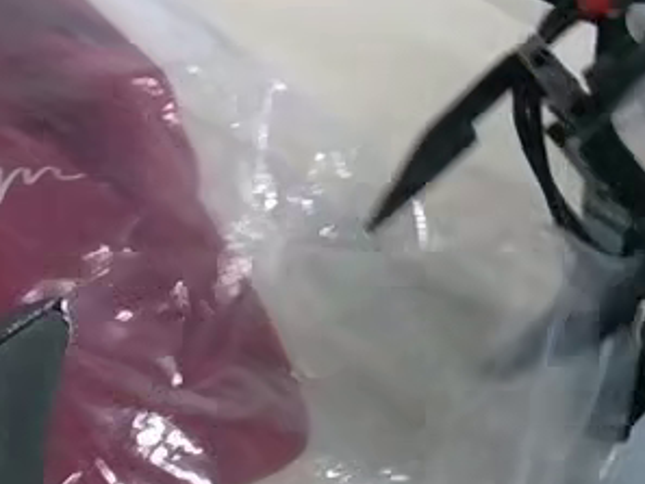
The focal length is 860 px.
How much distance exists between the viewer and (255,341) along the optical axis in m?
0.261

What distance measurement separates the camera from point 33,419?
0.284 ft

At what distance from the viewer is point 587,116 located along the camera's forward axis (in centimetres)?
23.5

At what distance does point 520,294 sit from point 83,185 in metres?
0.195

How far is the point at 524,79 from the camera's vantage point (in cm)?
25.9

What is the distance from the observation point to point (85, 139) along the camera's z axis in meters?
0.251

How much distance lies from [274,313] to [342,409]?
43mm

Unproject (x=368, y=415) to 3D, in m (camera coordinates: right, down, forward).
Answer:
(0.015, 0.058, 0.280)

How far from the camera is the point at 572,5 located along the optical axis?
9.72 inches

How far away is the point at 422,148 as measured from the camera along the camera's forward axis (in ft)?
0.931

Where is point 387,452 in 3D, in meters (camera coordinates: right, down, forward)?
(0.020, 0.068, 0.270)

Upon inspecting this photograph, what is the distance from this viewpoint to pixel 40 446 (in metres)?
0.090

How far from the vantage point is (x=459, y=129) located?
0.275m

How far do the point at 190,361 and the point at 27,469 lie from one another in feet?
0.506

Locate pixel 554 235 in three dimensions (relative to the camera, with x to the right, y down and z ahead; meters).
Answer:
(0.106, -0.002, 0.398)
